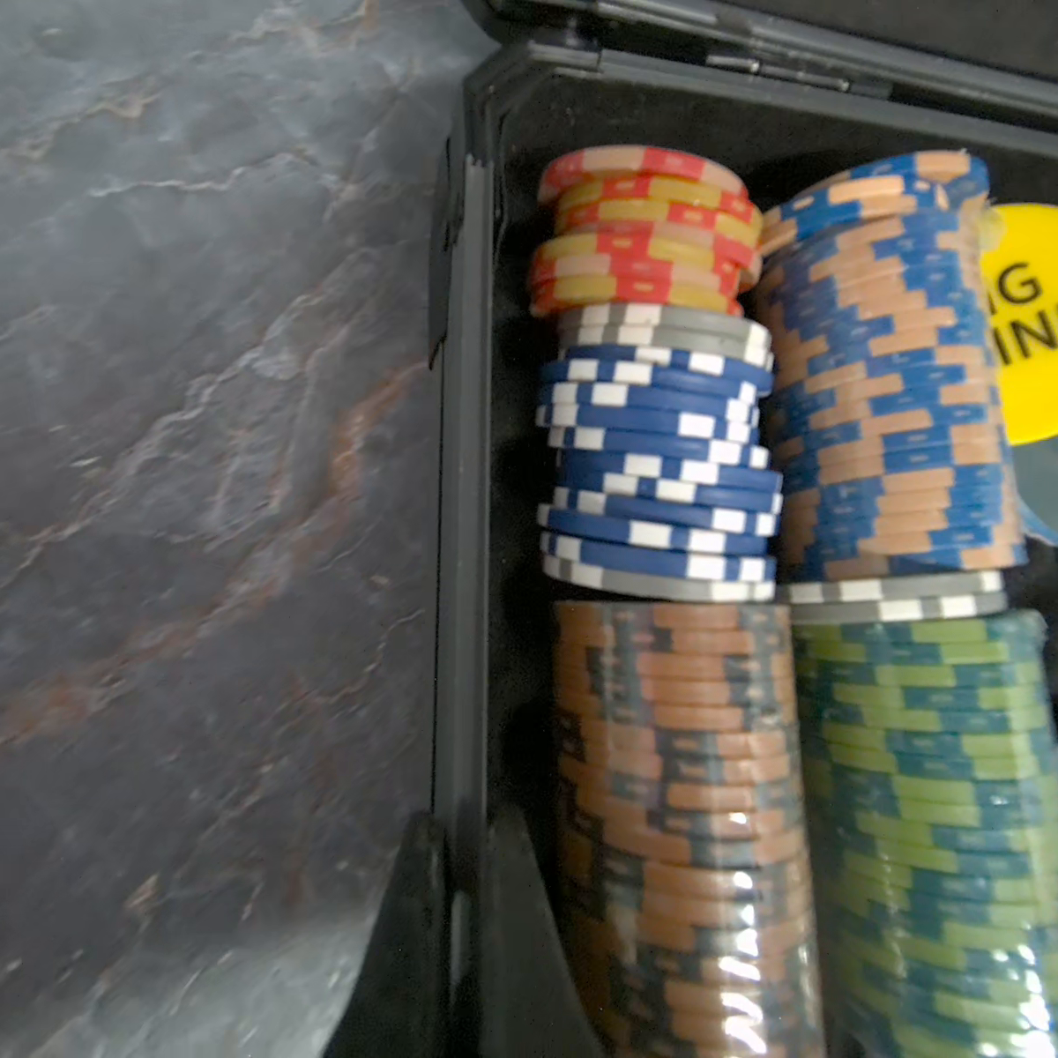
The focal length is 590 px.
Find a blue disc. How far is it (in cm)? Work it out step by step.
Location: (664, 563)
Opposite edges: (542, 547), (772, 573)
Size in the image = √((772 - 542)² + (573 - 547)²) = 231 px
True size ≈ 3.5 cm
Distance = focal length × true size / size in the image = 590 × 3.5 / 231 = 8.9 cm
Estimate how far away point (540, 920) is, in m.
0.070
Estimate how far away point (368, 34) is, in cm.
15.9
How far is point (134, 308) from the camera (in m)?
0.134
